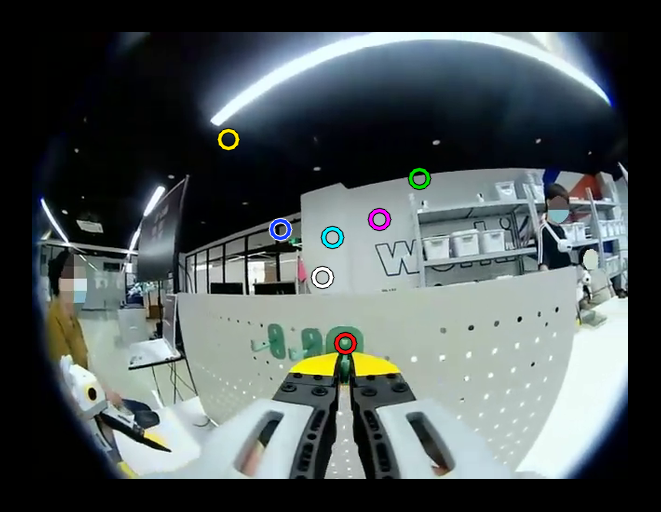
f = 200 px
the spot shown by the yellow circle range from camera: 1.74 m.
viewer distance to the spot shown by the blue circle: 3.99 m.
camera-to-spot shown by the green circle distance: 2.55 m.
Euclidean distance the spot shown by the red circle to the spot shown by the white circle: 2.69 m.
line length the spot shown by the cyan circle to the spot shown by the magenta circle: 0.72 m.
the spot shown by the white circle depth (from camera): 2.79 m.
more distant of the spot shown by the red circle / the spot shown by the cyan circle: The spot shown by the cyan circle.
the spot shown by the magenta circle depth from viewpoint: 2.72 m.
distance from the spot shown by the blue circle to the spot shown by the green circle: 2.89 m.
